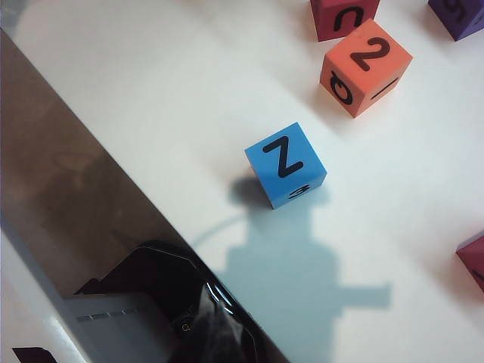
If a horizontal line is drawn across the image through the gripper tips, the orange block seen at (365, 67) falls above it.
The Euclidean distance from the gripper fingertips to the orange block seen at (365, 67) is 9.9 inches.
